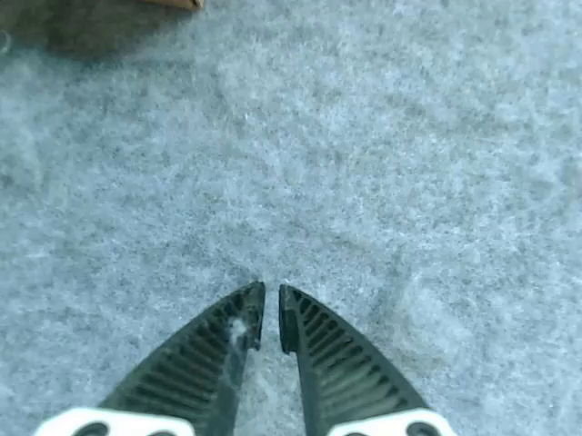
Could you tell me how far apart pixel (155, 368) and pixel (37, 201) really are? 8.1 centimetres
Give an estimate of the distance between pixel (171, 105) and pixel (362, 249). 8.1 centimetres
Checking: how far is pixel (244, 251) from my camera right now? 13.5 centimetres
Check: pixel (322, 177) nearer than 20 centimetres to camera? Yes
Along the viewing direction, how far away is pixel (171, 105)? 14.1 centimetres
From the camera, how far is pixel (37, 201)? 13.4 centimetres
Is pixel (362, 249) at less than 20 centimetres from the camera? Yes
